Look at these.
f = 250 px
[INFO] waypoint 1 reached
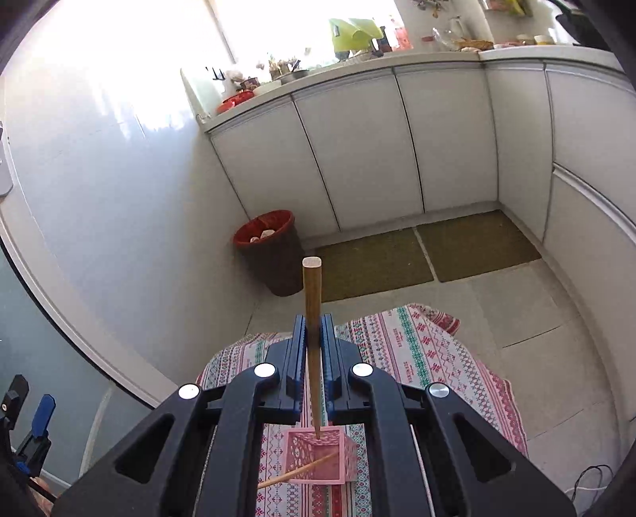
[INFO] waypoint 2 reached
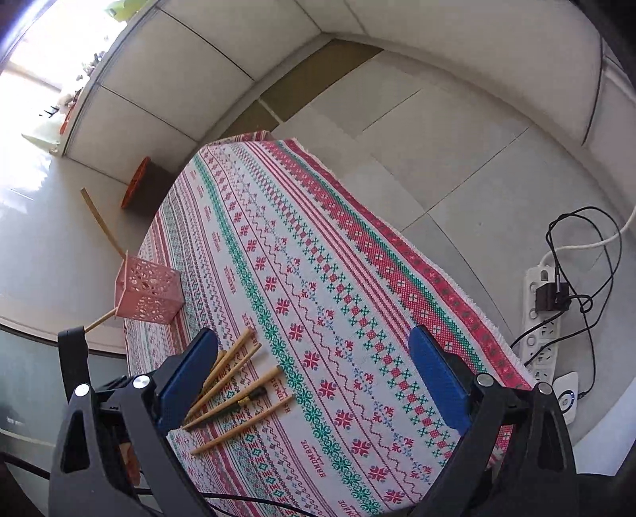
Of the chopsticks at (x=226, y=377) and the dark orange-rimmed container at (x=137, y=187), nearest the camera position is the chopsticks.
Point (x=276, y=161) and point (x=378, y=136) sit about 14.6 in from each other.
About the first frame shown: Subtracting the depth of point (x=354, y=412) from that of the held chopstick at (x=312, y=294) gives 1.4 in.
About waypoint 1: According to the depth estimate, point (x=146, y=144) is 22.5 in from the camera.
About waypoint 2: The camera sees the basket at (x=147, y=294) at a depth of 11.1 in.
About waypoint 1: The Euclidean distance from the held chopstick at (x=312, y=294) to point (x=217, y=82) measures 55.9 in.
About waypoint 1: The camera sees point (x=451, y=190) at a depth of 36.9 in.
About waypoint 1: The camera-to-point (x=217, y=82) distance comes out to 38.7 in.
